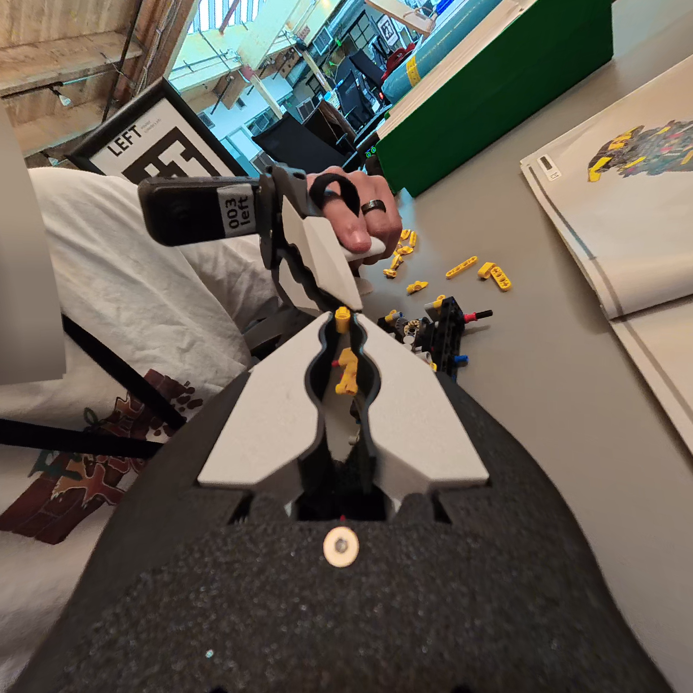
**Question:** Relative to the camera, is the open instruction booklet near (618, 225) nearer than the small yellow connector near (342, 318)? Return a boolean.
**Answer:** False

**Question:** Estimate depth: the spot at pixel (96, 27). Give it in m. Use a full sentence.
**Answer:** The distance from the camera to the spot at pixel (96, 27) is 3.606 m.

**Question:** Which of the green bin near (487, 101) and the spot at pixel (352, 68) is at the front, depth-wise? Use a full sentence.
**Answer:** Weighing the green bin near (487, 101) against the spot at pixel (352, 68) for camera distance, the nearer is the green bin near (487, 101).

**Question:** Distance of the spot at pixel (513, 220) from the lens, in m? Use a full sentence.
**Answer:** Relative to the camera, the spot at pixel (513, 220) sits at a depth of 0.280 m.

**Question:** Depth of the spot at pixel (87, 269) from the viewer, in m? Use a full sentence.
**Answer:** Looking through the camera, the spot at pixel (87, 269) is about 0.270 m away.

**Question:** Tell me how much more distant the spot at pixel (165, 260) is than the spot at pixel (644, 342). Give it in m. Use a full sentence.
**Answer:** The additional distance from the camera to the spot at pixel (165, 260), beyond the spot at pixel (644, 342), is 0.179 m.

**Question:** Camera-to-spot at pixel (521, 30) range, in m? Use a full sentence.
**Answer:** In camera coordinates, the spot at pixel (521, 30) has a depth of 0.324 m.

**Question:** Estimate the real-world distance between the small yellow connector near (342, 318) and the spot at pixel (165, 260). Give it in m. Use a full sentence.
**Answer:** In the real scene, the small yellow connector near (342, 318) and the spot at pixel (165, 260) are separated by 0.286 m, point to point.

